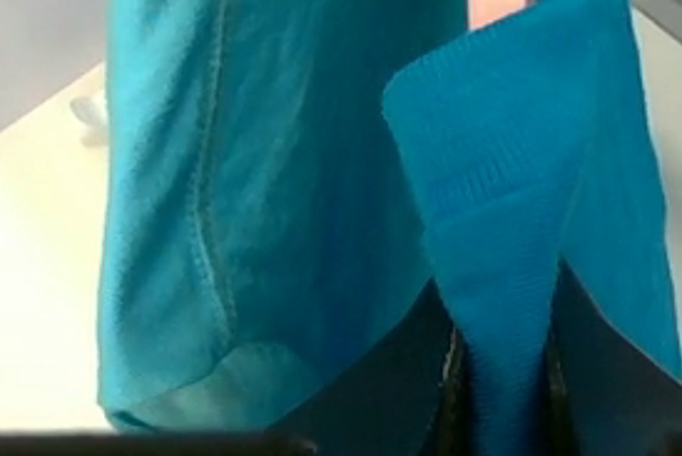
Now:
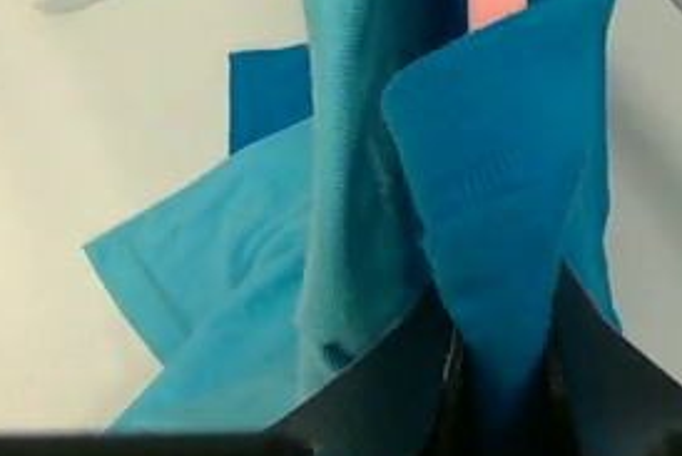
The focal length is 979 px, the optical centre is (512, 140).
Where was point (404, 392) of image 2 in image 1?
on the gripper
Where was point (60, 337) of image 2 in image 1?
hidden
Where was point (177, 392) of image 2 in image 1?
out of view
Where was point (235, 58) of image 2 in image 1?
hidden
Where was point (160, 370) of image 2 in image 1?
out of view
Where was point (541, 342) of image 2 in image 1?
on the gripper
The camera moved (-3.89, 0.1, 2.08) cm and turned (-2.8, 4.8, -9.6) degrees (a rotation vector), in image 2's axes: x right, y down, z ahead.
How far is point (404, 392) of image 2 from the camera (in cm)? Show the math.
Match in image 1: it moves with the camera, so can't triangulate
Estimated depth ~ 9.1 cm
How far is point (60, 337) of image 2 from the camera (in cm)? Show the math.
Match in image 1: hidden, so can't triangulate
Estimated depth ~ 51.3 cm
